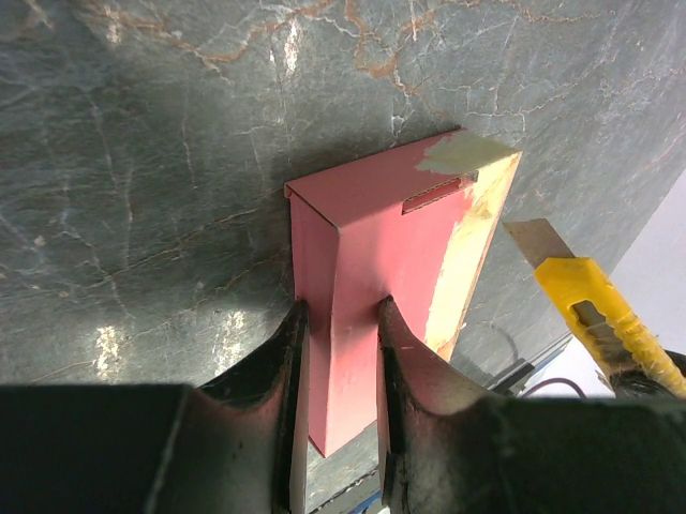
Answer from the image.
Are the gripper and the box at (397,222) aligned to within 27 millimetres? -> No
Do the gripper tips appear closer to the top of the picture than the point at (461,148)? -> No
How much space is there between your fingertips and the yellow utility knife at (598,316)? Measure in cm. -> Approximately 8.7 centimetres
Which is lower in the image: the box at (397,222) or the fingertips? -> The fingertips
